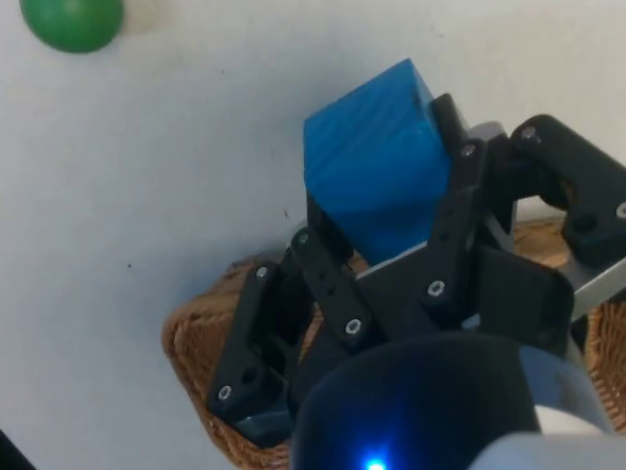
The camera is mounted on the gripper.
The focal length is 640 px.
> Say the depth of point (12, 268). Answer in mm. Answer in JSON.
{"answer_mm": 431}
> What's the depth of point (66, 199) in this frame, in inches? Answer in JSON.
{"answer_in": 16}
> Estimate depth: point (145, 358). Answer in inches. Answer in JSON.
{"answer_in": 19}
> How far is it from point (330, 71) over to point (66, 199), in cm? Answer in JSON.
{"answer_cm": 18}
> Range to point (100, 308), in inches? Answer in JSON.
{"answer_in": 18}
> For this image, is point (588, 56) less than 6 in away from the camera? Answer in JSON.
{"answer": false}
